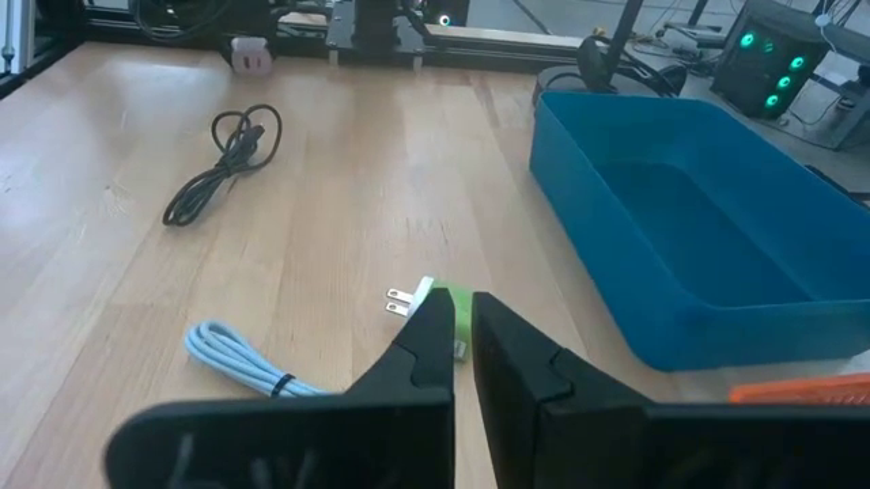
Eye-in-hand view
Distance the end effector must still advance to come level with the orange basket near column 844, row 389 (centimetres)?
Approx. 7.4 centimetres

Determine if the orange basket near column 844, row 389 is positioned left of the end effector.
No

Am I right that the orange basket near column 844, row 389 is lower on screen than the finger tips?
Yes

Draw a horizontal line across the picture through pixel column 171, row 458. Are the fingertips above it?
Yes

